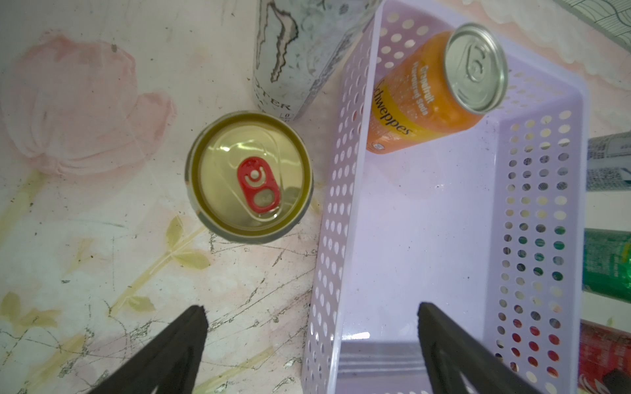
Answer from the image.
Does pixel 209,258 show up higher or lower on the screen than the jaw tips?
In the image, pixel 209,258 appears higher than the jaw tips.

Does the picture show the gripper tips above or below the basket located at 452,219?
In the picture, the gripper tips are below the basket located at 452,219.

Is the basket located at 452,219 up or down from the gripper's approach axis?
To aim directly at the basket located at 452,219, the end effector must shift, in its own frame, down.

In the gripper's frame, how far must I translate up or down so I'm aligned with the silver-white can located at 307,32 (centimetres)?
In the end effector's frame, the vertical correction needed to align with the silver-white can located at 307,32 is 10 cm up.

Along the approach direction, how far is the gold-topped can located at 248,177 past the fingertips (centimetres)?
3 cm forward.

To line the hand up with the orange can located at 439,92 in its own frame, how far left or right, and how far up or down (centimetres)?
To center the orange can located at 439,92 on the tool axis, the gripper moves 8 cm to the right and 8 cm up.

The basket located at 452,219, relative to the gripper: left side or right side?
The answer is right.

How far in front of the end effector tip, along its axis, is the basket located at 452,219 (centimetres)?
About 17 cm along the axis.

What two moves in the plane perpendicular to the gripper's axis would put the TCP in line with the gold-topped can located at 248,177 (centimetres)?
To center the gold-topped can located at 248,177 on the tool axis, the gripper moves 3 cm to the left and 5 cm up.

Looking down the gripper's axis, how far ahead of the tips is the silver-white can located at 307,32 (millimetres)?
It's 57 mm.

